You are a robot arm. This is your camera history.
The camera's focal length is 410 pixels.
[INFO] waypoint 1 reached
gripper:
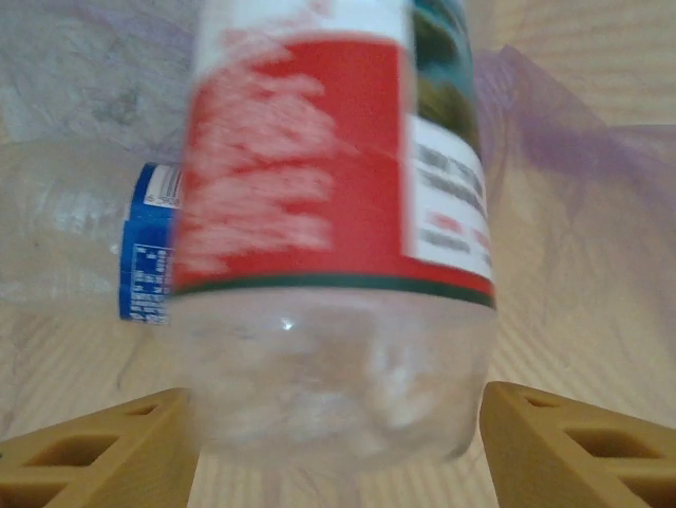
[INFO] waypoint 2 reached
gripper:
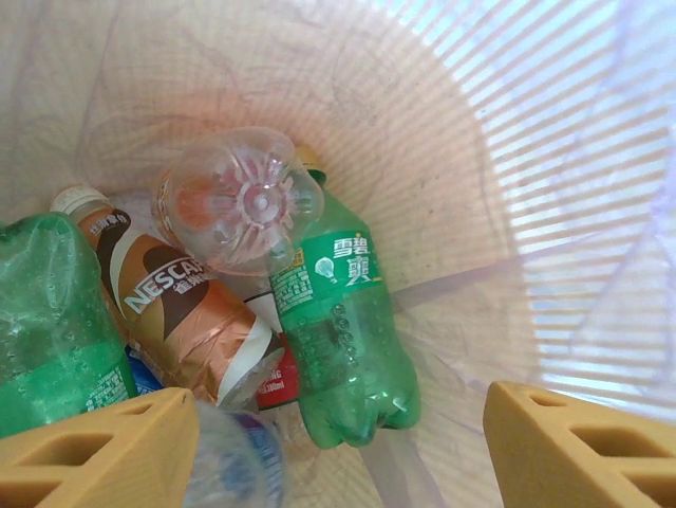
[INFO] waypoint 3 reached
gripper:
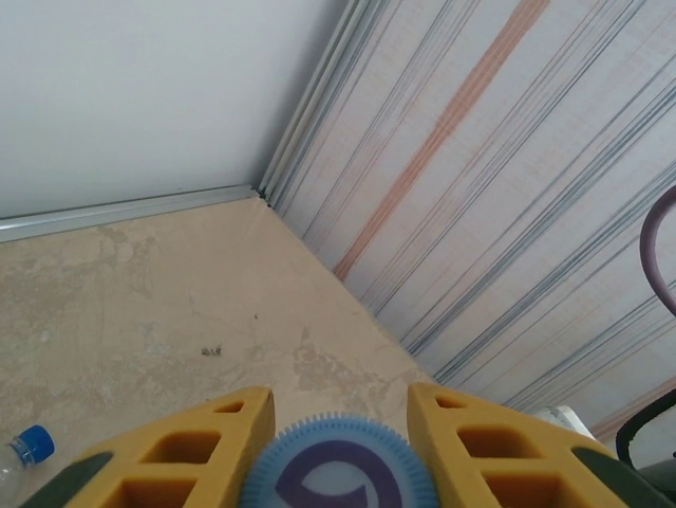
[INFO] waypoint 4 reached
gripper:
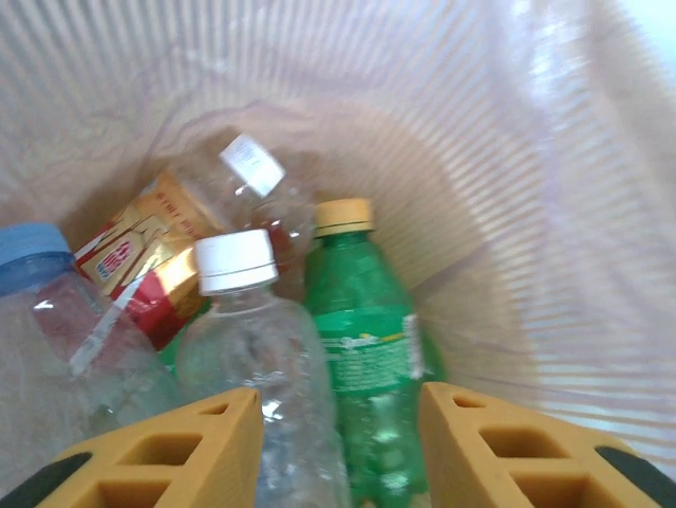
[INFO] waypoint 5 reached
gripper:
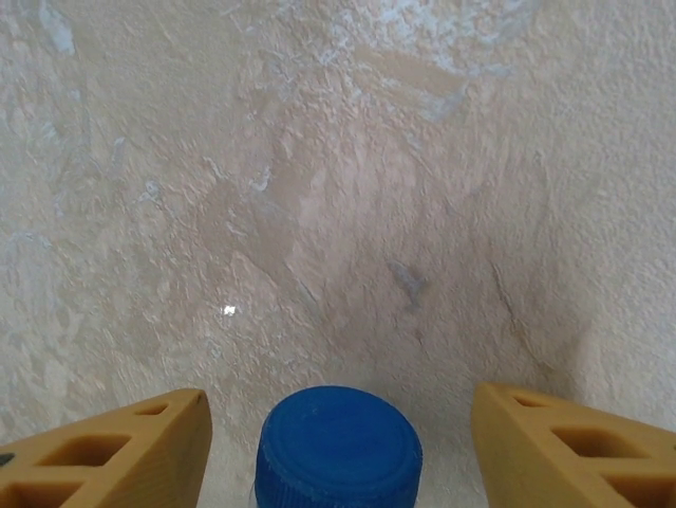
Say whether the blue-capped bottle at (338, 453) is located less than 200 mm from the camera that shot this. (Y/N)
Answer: Y
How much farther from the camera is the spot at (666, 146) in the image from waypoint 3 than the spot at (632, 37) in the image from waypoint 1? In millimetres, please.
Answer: 368
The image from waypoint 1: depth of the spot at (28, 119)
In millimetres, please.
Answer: 154
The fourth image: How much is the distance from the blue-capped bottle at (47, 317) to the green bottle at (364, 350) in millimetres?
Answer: 128
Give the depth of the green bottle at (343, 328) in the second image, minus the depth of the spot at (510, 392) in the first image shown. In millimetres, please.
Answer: 115
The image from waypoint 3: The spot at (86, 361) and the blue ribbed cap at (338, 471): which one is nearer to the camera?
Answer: blue ribbed cap at (338, 471)
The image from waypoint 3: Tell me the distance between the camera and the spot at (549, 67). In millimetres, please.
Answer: 595
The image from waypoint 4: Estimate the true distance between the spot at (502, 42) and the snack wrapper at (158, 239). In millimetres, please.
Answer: 169
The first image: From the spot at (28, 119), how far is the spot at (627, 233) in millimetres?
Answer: 273
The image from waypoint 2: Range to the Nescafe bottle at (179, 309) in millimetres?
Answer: 204
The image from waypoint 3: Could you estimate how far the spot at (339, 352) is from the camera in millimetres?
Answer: 684
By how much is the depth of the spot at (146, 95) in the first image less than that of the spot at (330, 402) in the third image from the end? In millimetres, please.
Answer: 447
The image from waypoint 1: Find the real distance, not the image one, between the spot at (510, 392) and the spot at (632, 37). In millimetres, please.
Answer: 172
